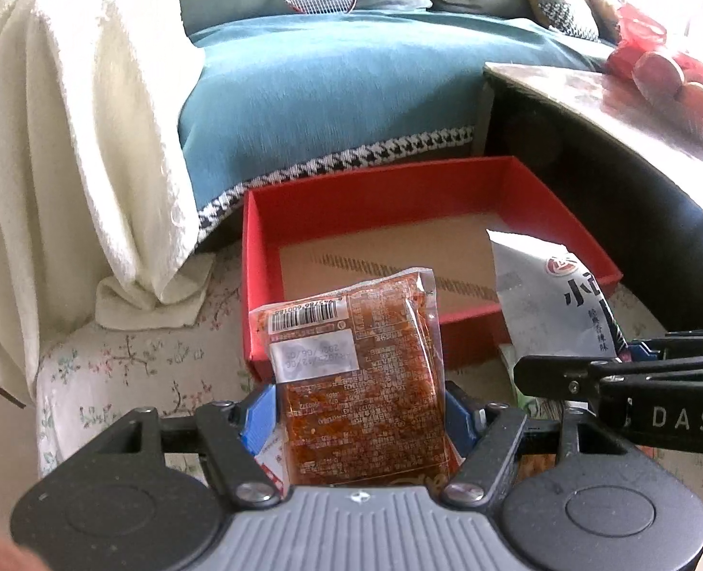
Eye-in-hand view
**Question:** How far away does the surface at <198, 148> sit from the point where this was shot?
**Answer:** 275 mm

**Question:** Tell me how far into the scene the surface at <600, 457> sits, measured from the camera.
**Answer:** 57 mm

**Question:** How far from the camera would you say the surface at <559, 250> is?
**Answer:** 152 mm

